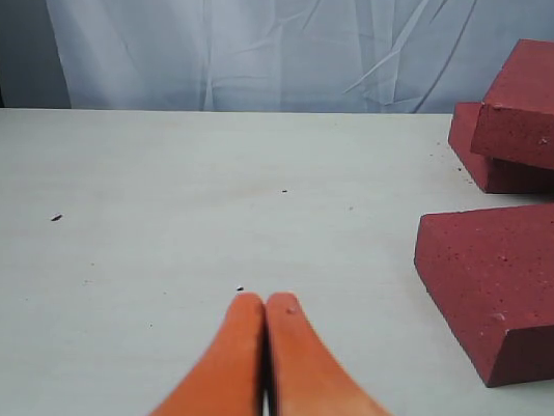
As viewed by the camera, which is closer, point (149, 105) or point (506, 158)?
point (506, 158)

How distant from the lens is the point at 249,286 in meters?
0.394

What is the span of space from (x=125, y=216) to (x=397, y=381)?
0.280 m

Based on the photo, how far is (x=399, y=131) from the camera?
2.090 feet

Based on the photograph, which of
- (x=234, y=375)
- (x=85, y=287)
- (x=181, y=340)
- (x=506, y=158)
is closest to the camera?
(x=234, y=375)

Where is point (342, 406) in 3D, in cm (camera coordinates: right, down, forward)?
(0.9, 2.8, 7.3)

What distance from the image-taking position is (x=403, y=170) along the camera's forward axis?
0.553 meters

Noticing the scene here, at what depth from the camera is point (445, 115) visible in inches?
26.56

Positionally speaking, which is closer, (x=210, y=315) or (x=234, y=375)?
(x=234, y=375)

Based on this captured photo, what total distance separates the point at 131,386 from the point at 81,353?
1.83 inches

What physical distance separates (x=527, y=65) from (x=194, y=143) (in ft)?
1.211

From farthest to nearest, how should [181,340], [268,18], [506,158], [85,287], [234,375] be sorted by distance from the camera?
[268,18] > [506,158] > [85,287] > [181,340] > [234,375]

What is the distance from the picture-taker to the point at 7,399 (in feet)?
1.008

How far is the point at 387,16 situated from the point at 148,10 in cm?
30.2

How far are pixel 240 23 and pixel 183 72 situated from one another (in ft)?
0.335

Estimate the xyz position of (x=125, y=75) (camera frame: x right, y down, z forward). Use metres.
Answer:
(-0.208, -0.182, 0.692)

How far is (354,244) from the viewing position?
17.37 inches

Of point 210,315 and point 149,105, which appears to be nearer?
point 210,315

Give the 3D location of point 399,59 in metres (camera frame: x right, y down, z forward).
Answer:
(0.161, -0.195, 0.675)

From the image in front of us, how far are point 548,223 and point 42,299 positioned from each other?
377 mm

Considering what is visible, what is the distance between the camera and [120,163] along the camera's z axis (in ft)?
1.832

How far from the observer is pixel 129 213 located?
477 mm

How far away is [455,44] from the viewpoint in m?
0.666
